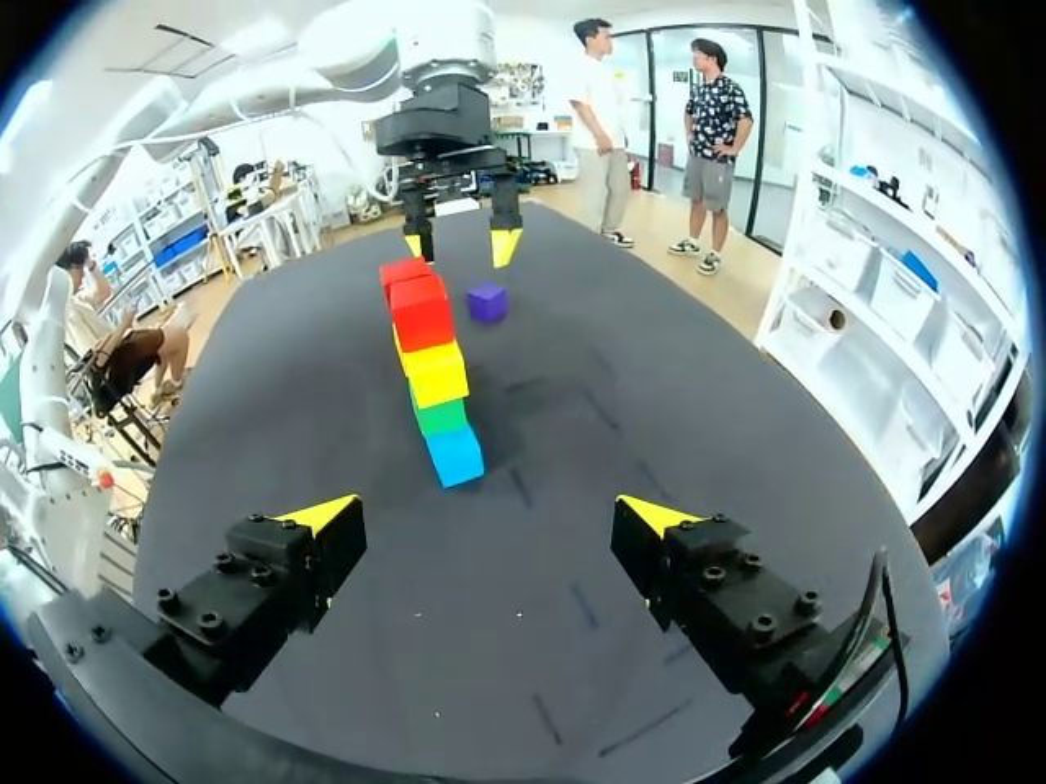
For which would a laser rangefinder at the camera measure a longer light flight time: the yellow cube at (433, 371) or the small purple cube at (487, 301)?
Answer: the small purple cube
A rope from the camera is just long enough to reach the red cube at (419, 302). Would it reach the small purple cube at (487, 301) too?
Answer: no
